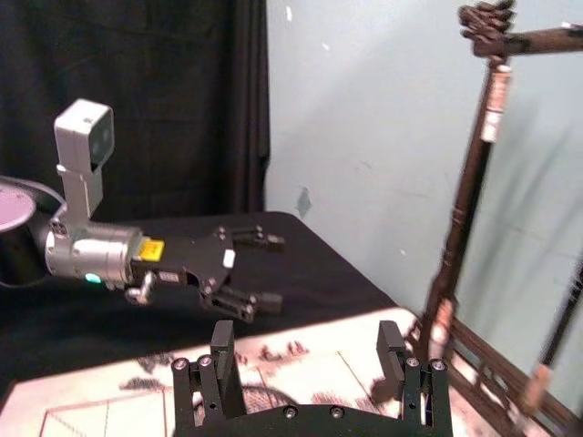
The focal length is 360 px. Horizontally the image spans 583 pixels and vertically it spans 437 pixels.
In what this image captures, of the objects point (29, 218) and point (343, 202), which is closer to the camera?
point (29, 218)

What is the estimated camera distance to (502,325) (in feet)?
1.27

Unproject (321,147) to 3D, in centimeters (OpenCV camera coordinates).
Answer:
(6.4, -14.2, 72.1)

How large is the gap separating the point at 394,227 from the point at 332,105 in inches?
10.52

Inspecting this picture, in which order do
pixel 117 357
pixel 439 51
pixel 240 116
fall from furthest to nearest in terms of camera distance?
pixel 240 116, pixel 439 51, pixel 117 357

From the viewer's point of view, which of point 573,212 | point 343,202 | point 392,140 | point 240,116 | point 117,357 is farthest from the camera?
point 240,116

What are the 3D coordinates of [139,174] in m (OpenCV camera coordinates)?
(-0.370, -0.109, 0.884)

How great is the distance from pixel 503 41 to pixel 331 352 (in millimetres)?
354

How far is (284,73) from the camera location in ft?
2.72

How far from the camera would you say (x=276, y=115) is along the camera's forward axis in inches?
35.24

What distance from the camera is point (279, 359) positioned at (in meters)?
0.42

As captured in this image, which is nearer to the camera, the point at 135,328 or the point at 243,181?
the point at 135,328

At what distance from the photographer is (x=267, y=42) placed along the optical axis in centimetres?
89.0

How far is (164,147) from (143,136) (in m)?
0.06

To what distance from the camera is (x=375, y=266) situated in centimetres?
59.6

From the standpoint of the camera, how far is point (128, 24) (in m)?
0.78

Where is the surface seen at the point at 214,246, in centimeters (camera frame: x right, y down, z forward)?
(-7.7, 2.9, 36.8)

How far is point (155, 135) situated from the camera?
0.88 m

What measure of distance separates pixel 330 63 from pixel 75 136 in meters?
0.52

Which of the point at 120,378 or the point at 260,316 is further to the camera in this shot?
the point at 260,316

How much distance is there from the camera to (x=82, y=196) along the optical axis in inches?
11.54

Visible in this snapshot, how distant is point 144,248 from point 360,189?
1.252 feet

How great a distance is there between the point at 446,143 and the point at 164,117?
2.224ft
